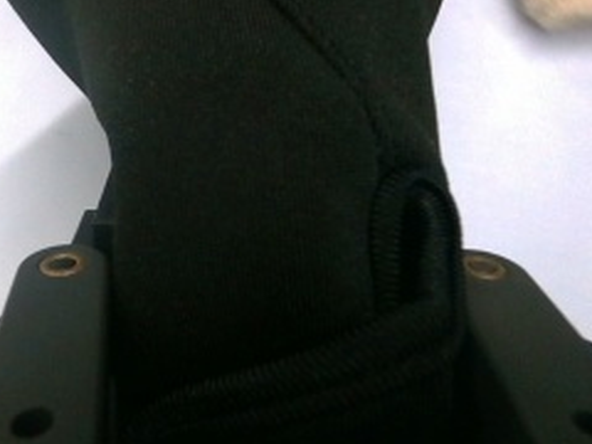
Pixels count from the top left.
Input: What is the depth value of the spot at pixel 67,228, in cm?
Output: Looks like 16.8 centimeters.
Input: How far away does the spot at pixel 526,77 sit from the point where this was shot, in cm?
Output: Looks like 20.2 centimeters.
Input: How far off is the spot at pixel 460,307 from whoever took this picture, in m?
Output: Estimated at 0.076 meters.
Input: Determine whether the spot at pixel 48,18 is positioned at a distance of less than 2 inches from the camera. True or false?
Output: false
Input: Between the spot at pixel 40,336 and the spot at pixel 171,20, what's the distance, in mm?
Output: Around 46 millimeters, point to point.
